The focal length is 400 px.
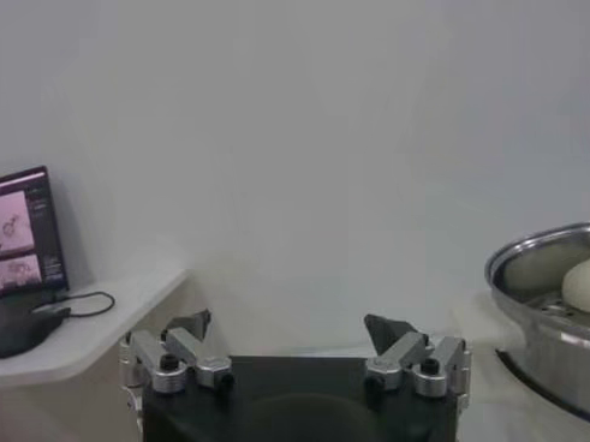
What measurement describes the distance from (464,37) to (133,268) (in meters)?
0.73

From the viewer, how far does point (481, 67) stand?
65.4cm

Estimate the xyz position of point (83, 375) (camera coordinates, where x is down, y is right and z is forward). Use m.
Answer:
(0.338, -0.464, 0.832)

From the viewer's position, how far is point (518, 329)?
1.098ft

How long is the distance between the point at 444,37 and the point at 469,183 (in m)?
0.24

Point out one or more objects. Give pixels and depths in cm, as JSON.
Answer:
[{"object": "steamer", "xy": [578, 359], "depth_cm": 28.6}]

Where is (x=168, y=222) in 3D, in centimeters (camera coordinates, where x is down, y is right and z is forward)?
(0.4, -24.9, 76.7)

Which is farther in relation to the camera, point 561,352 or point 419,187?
point 419,187

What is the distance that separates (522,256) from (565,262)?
0.186ft

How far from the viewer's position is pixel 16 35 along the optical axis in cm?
75.8

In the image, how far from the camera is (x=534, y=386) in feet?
1.08

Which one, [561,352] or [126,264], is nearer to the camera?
[561,352]

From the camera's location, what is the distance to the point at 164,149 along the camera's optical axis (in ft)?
2.45

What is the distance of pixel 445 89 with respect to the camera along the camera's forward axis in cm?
66.6

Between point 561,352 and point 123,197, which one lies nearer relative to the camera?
point 561,352

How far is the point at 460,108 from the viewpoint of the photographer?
0.67m

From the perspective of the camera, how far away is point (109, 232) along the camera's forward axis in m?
0.79

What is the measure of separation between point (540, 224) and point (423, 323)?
0.26 metres
